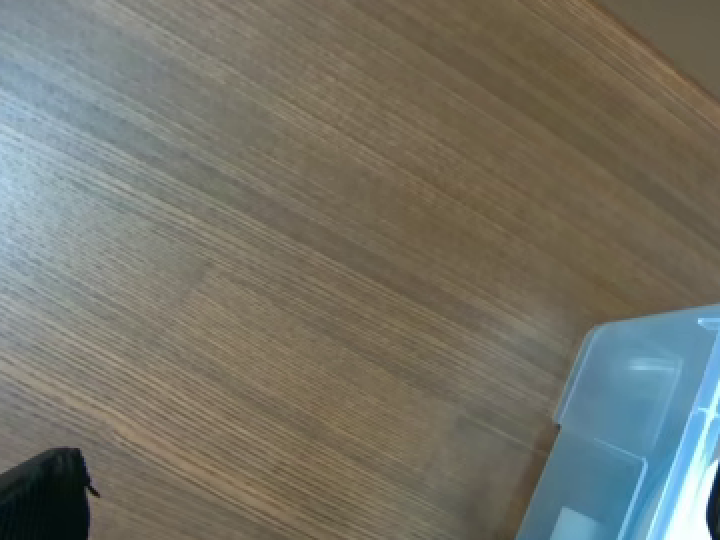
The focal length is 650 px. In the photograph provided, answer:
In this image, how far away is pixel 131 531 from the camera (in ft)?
1.078

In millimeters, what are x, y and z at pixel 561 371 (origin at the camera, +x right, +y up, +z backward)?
(123, -62, -392)

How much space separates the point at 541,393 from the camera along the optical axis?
38.8 centimetres

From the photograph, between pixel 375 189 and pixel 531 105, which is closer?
pixel 375 189

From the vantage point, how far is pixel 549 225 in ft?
1.308

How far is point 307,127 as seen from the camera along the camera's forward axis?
367 millimetres

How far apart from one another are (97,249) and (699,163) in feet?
1.258

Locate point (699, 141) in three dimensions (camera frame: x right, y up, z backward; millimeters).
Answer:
(235, 89, -432)

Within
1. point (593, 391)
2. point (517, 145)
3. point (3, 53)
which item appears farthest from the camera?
point (517, 145)

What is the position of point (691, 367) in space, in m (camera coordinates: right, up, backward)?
(0.147, -0.043, -0.280)

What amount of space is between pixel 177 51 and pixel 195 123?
41 mm

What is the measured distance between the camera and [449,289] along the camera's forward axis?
1.244ft

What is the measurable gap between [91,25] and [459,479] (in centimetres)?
31.8

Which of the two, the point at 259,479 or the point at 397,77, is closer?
the point at 259,479

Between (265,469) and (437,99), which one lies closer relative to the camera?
(265,469)

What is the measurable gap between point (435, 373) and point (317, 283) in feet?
0.279

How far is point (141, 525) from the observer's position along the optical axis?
330 millimetres

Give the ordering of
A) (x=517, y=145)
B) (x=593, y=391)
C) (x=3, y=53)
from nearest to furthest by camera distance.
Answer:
(x=3, y=53)
(x=593, y=391)
(x=517, y=145)

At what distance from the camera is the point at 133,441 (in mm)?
332

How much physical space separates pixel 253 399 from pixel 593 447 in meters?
0.183

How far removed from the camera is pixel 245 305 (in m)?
0.351

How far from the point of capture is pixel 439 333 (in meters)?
0.376
